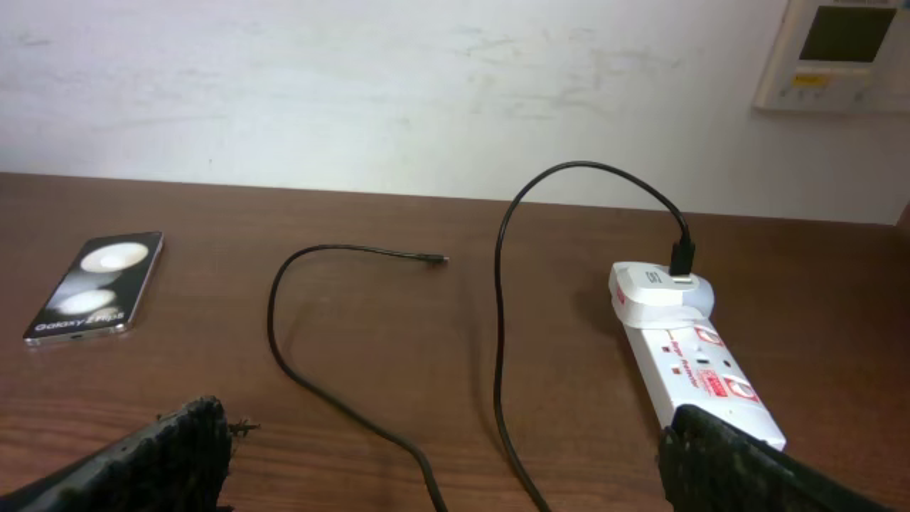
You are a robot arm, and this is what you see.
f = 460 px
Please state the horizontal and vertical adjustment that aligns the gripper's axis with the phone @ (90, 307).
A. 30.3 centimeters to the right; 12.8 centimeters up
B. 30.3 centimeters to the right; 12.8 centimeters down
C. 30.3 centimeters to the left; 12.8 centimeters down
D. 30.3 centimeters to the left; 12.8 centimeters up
C
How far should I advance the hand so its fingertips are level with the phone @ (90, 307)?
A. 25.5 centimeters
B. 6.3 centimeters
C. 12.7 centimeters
A
